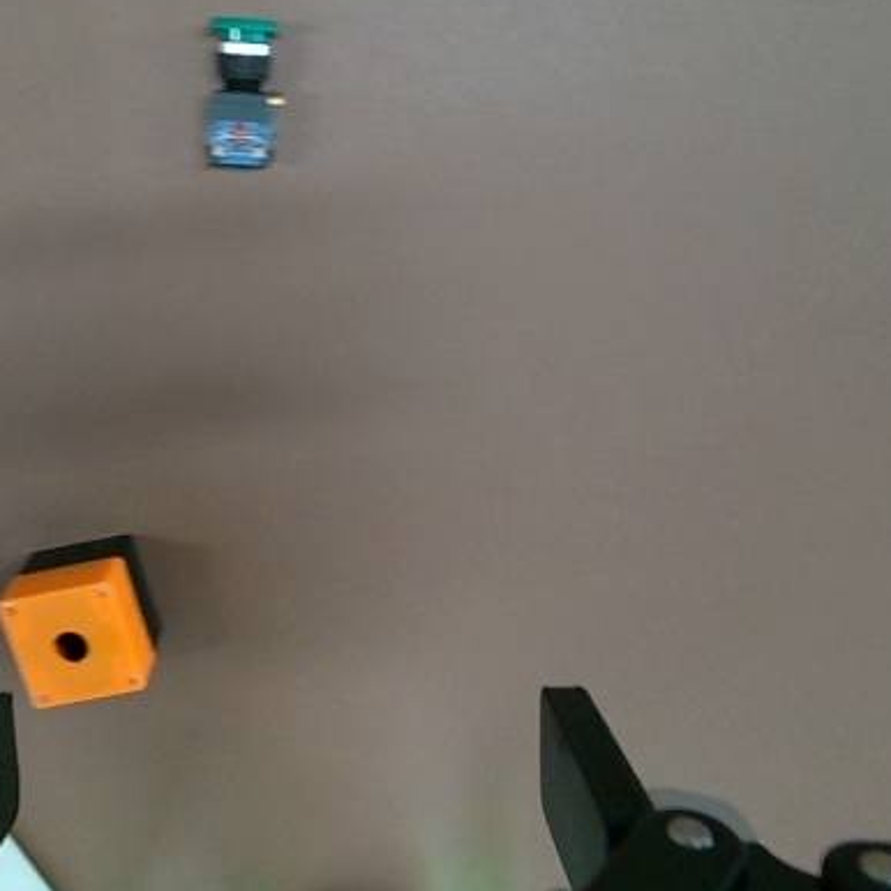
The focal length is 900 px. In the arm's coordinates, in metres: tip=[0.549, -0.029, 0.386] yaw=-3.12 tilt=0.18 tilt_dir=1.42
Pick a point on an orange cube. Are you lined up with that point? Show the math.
Orange cube: pixel (77, 629)
Going straight down, the gripper lands at: (332, 292)
Error right in the image ≈ -0.156 m
Error up in the image ≈ -0.195 m
Image right, in the arm's axes = (cos(yaw), sin(yaw)) = (cos(-3.12), sin(-3.12)) = (-1.000, -0.022)
Image up, in the arm's axes = (-sin(yaw), cos(yaw)) = (0.022, -1.000)
Move = error right × image right + error up × image up = -0.156 × (-1.000, -0.022) + (-0.195) × (0.022, -1.000) = (0.152, 0.198) m
Goal = tip + move = (0.549, -0.029) + (0.152, 0.198) = (0.701, 0.169) m
Distance to move = √(0.152² + 0.198²) = 0.250 m
Lined up (within 0.02 m)? 0.250 ≥ 0.02, so no
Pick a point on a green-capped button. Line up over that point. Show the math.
Green-capped button: pixel (245, 93)
Going straight down, the gripper lands at: (332, 292)
Error right in the image ≈ -0.046 m
Error up in the image ≈ 0.115 m
Image right, in the arm's axes = (cos(yaw), sin(yaw)) = (cos(-3.12), sin(-3.12)) = (-1.000, -0.022)
Image up, in the arm's axes = (-sin(yaw), cos(yaw)) = (0.022, -1.000)
Move = error right × image right + error up × image up = -0.046 × (-1.000, -0.022) + 0.115 × (0.022, -1.000) = (0.049, -0.114) m
Goal = tip + move = (0.549, -0.029) + (0.049, -0.114) = (0.598, -0.143) m
Distance to move = √(0.049² + (-0.114)²) = 0.124 m
Lined up already (within 0.02 m)? 0.124 ≥ 0.02, so no
